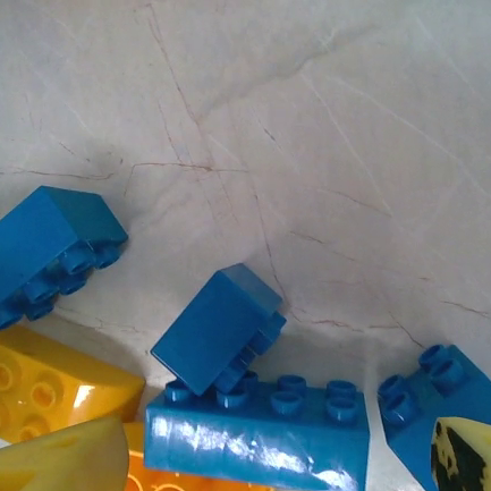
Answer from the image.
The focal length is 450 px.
To put the small blue brick near (218, 329) at the long blue brick near (260, 436), which way in the frame must it move? Answer with up or down. down
The small blue brick near (218, 329) right or left of gripper? left
